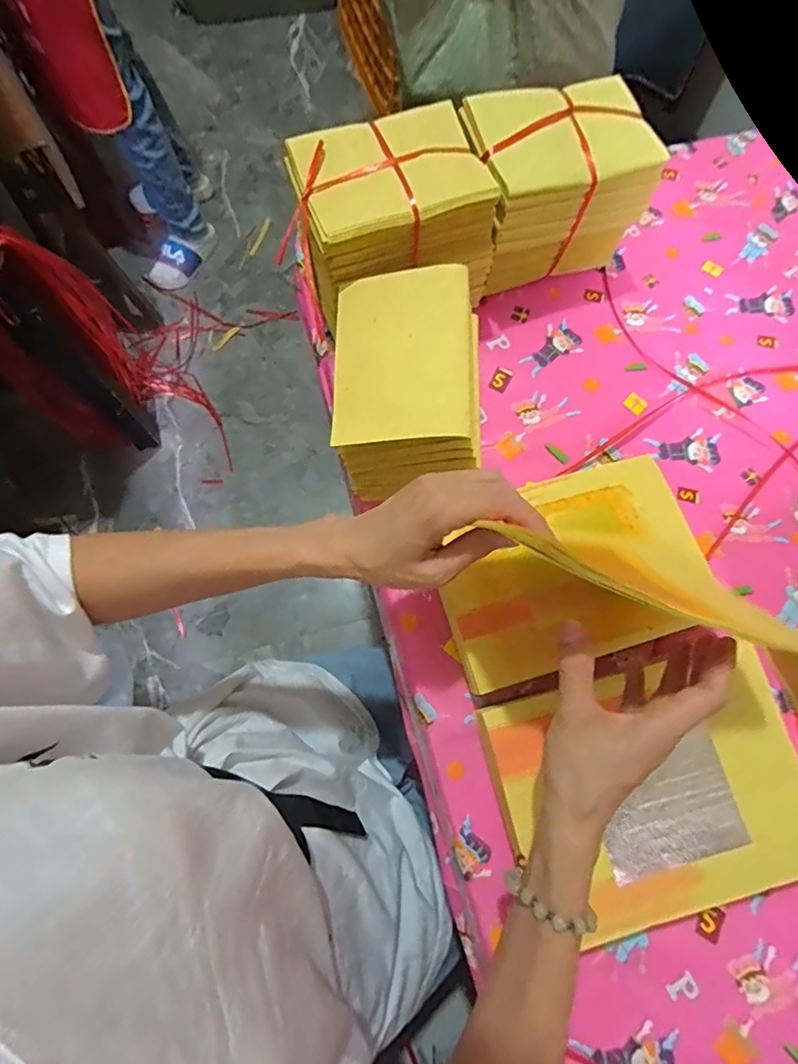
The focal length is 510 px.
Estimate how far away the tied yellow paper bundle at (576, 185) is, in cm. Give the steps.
Edges: (551, 88), (577, 272)
Actual span ≈ 19.0 cm
Apparent span = √((577 - 551)² + (272 - 88)²) = 186 px
Depth = focal length · actual span / apparent span = 510 · 19.0 / 186 = 52.1 cm
